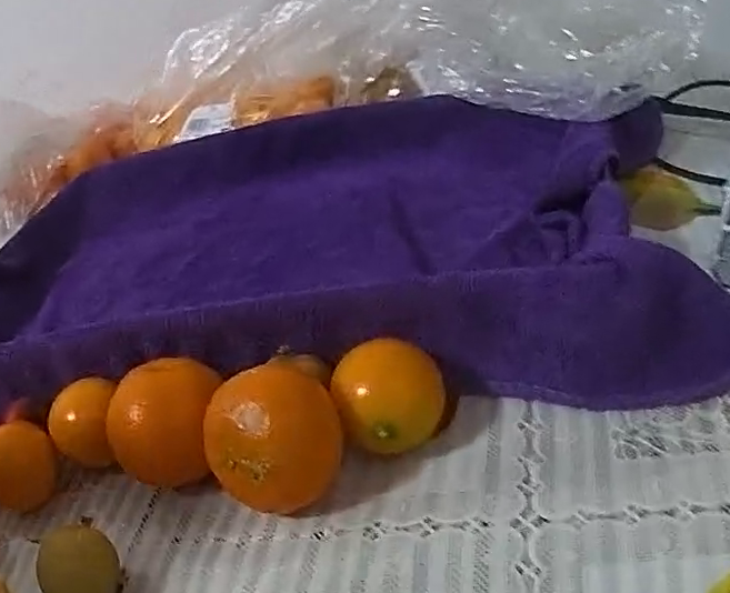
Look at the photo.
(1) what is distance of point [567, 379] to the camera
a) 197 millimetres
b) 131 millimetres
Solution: a)
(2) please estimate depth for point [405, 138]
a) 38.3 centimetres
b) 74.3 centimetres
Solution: a)
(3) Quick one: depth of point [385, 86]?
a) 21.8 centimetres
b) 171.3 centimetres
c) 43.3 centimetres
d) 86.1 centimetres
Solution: c)
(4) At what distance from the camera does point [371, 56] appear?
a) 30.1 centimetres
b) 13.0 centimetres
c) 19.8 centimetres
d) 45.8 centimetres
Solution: d)
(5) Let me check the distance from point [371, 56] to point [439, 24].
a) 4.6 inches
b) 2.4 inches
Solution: b)
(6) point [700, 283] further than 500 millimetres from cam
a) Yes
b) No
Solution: b)
